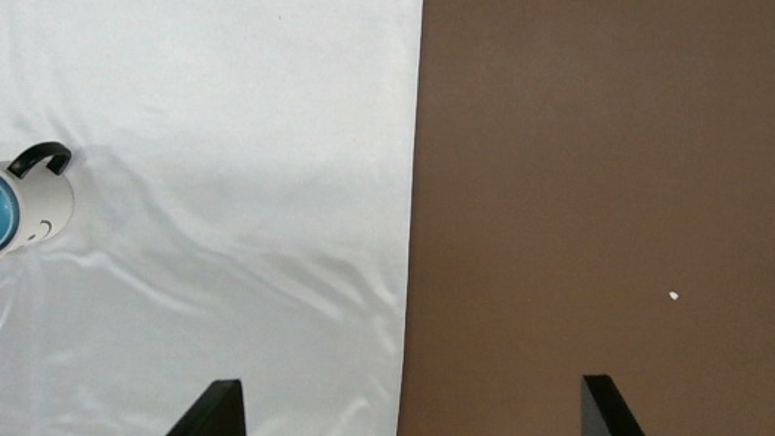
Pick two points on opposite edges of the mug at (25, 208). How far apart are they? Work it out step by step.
Real size ~ 9.0 cm
Edge pixels: (25, 152), (25, 246)
Size in pixels = 246 - 152 = 94 px
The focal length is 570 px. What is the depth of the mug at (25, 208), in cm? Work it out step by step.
Distance = focal length * real size / size in pixels = 570 * 9.0 / 94 = 54.6 cm
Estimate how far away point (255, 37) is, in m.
0.599
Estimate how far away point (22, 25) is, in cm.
58.9
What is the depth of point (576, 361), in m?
0.649
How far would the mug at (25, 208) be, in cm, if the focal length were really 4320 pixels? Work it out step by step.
Distance = focal length * real size / size in pixels = 4320 * 9.0 / 94 = 413.6 cm
